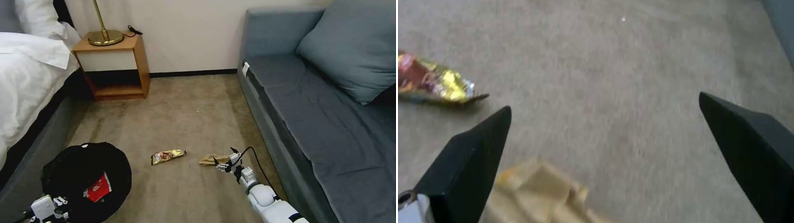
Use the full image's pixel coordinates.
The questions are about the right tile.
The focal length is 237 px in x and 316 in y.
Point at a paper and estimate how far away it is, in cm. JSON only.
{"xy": [549, 202], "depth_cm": 20.3}
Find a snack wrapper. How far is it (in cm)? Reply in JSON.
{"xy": [415, 77], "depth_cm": 34.2}
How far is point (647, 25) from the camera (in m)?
0.60
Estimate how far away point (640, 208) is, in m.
0.27
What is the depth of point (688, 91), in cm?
43.5
